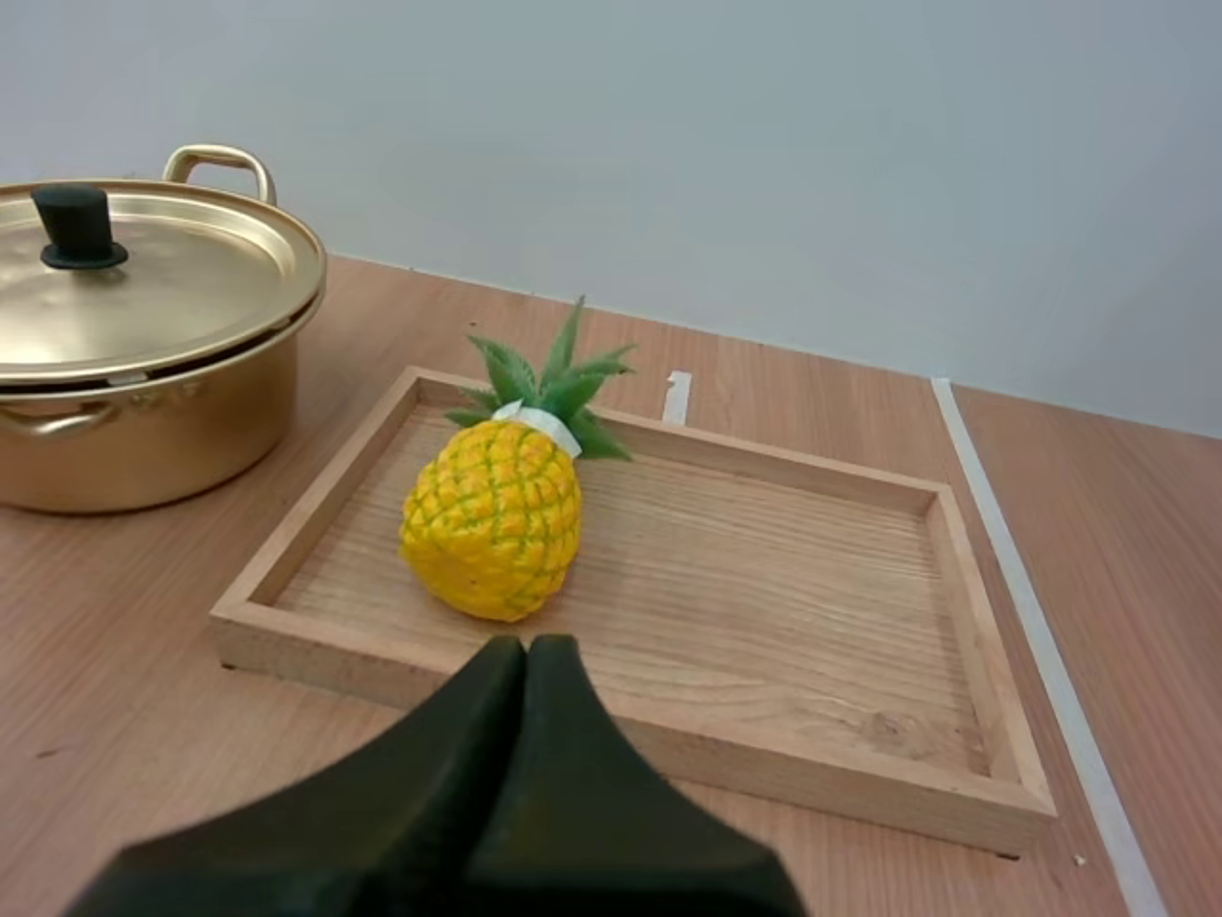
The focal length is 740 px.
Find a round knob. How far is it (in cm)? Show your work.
Location: (73, 211)
Opposite edges: (72, 184), (87, 267)
Size in pixels = sqrt((87 - 72)**2 + (267 - 184)**2) = 84 px
True size ~ 2.9 cm
Depth = focal length * true size / size in pixels = 740 * 2.9 / 84 = 25.5 cm
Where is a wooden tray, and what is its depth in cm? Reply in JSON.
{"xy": [778, 616], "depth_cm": 28.6}
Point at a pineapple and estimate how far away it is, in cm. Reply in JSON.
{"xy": [489, 533], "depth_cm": 22.6}
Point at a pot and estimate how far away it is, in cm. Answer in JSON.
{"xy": [149, 325], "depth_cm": 25.9}
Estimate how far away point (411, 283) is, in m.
0.479
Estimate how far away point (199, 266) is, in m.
0.294
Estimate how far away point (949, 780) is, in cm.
22.0
